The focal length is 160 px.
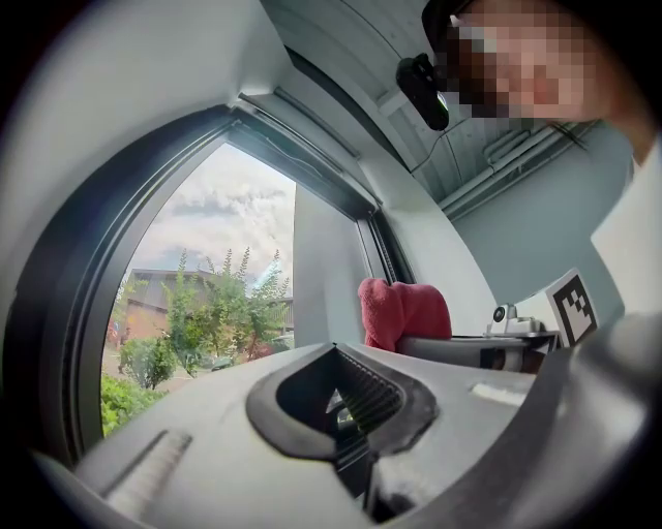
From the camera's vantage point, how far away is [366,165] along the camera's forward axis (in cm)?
95.2

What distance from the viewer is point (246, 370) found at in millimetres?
68

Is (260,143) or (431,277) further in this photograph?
(431,277)

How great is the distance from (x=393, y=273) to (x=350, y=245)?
0.338 meters

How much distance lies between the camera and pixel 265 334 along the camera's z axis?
2057 mm

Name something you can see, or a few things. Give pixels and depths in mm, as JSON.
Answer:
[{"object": "cloth", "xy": [403, 309], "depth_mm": 128}]

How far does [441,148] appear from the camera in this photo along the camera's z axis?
4.153 ft

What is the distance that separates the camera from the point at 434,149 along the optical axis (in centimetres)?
128.4

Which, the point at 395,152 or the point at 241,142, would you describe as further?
the point at 395,152

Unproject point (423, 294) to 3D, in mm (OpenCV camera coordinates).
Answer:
(86, 29, 134)

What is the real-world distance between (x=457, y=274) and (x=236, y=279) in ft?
7.917

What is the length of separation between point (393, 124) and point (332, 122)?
2.246 ft

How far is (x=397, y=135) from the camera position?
1036 millimetres

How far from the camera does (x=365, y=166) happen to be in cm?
95.8

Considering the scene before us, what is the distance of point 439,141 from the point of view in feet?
3.940

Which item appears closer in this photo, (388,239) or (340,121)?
(388,239)

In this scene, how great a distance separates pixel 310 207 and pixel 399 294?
1.459 metres

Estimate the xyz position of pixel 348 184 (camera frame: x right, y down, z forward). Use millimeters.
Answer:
(66, -331, 598)
